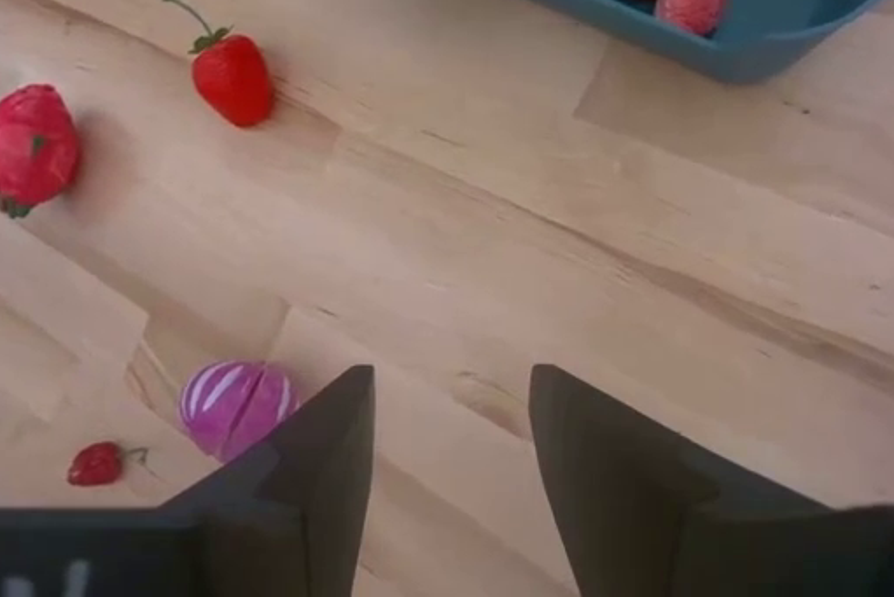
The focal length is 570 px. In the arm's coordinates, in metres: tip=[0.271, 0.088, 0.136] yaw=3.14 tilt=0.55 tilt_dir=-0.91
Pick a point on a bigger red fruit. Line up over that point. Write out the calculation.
Bigger red fruit: pixel (28, 142)
Spot straight below the gripper: (552, 350)
Gap right in the image: about -0.272 m
Gap up in the image: about 0.110 m
Image right, in the arm's axes = (cos(yaw), sin(yaw)) = (cos(3.14), sin(3.14)) = (-1.000, 0.002)
Image up, in the arm's axes = (-sin(yaw), cos(yaw)) = (-0.002, -1.000)
Move = gap right * image right + gap up * image up = -0.272 * (-1.000, 0.002) + 0.110 * (-0.002, -1.000) = (0.272, -0.111) m
Goal = tip + move = (0.271, 0.088) + (0.272, -0.111) = (0.543, -0.023) m
Length of the move = sqrt(0.272^2 + (-0.111)^2) = 0.294 m
Lined up to begin with (within 0.02 m)? 0.294 >= 0.02, so no
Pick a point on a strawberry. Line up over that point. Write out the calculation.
Strawberry: pixel (230, 69)
Spot straight below the gripper: (552, 350)
Gap right in the image: about -0.149 m
Gap up in the image: about 0.136 m
Image right, in the arm's axes = (cos(yaw), sin(yaw)) = (cos(3.14), sin(3.14)) = (-1.000, 0.002)
Image up, in the arm's axes = (-sin(yaw), cos(yaw)) = (-0.002, -1.000)
Move = gap right * image right + gap up * image up = -0.149 * (-1.000, 0.002) + 0.136 * (-0.002, -1.000) = (0.149, -0.136) m
Goal = tip + move = (0.271, 0.088) + (0.149, -0.136) = (0.420, -0.048) m
Length of the move = sqrt(0.149^2 + (-0.136)^2) = 0.202 m
Lined up to begin with (within 0.02 m)? 0.202 >= 0.02, so no
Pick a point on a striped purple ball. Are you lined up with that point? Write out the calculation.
Striped purple ball: pixel (238, 398)
Spot straight below the gripper: (552, 350)
Gap right in the image: about -0.130 m
Gap up in the image: about -0.021 m
Image right, in the arm's axes = (cos(yaw), sin(yaw)) = (cos(3.14), sin(3.14)) = (-1.000, 0.002)
Image up, in the arm's axes = (-sin(yaw), cos(yaw)) = (-0.002, -1.000)
Move = gap right * image right + gap up * image up = -0.130 * (-1.000, 0.002) + (-0.021) * (-0.002, -1.000) = (0.130, 0.021) m
Goal = tip + move = (0.271, 0.088) + (0.130, 0.021) = (0.401, 0.109) m
Length of the move = sqrt(0.130^2 + 0.021^2) = 0.132 m
Lined up (within 0.02 m)? 0.132 >= 0.02, so no
